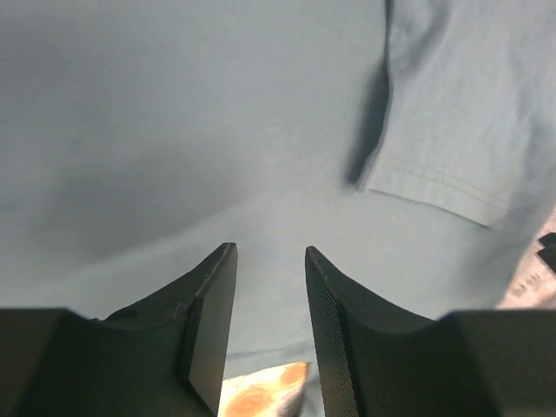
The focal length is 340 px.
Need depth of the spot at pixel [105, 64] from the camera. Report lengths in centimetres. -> Around 12.9cm.
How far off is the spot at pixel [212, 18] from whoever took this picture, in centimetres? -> Around 13.8cm.
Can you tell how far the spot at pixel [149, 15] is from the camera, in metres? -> Around 0.128m.
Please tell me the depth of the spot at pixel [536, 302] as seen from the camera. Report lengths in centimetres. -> Around 41.2cm.
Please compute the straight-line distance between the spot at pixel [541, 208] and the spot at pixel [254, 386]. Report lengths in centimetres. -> Around 30.8cm.
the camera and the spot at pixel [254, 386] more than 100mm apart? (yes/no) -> Yes.
